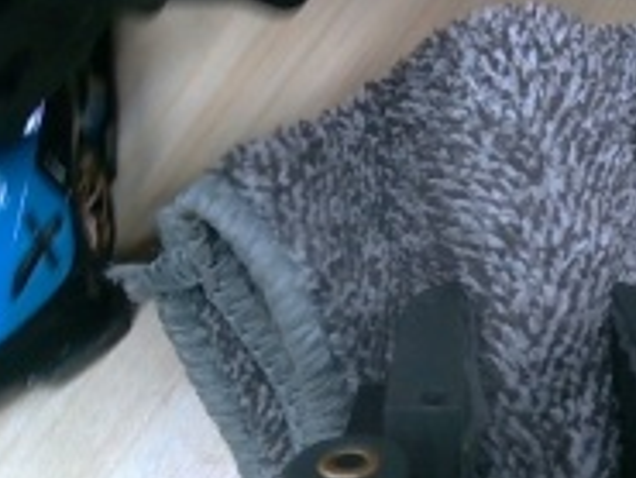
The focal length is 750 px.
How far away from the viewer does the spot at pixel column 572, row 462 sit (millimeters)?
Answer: 74
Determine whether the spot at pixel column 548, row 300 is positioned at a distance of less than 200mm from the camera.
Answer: yes
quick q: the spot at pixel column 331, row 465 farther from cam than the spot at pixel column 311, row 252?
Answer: no
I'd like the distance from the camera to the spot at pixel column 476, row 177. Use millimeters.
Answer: 85
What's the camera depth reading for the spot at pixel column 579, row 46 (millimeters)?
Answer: 91
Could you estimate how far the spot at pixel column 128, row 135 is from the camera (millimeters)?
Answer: 159
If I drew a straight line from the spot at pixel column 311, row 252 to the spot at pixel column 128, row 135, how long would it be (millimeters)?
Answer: 80
